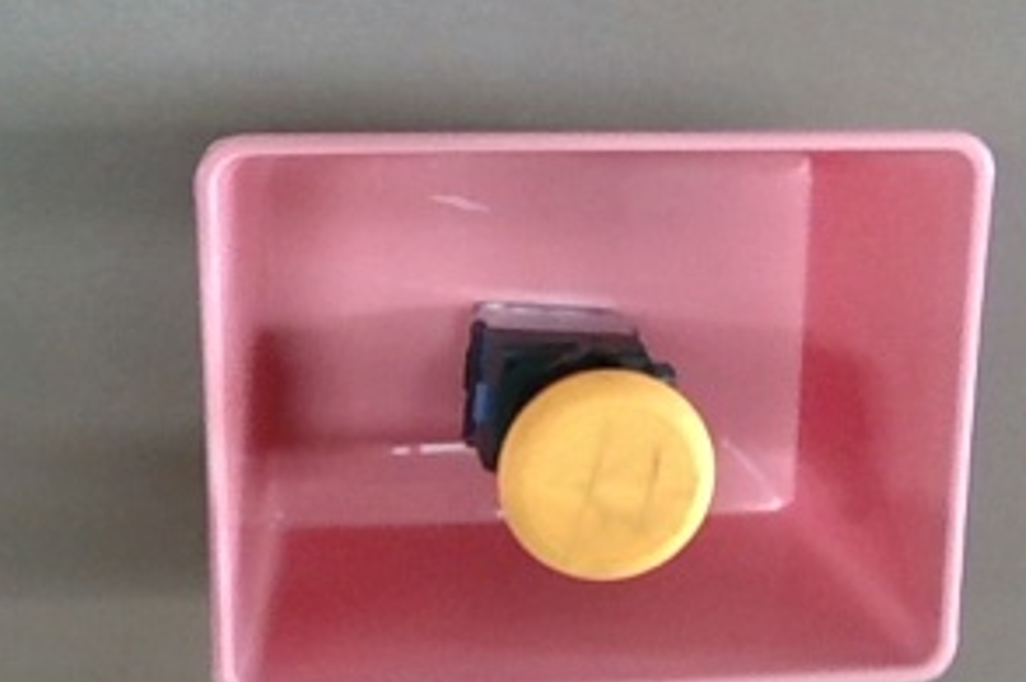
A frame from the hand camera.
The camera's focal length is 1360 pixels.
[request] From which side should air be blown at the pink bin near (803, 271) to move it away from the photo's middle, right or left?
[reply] left
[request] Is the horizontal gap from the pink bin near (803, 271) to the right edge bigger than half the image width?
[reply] no
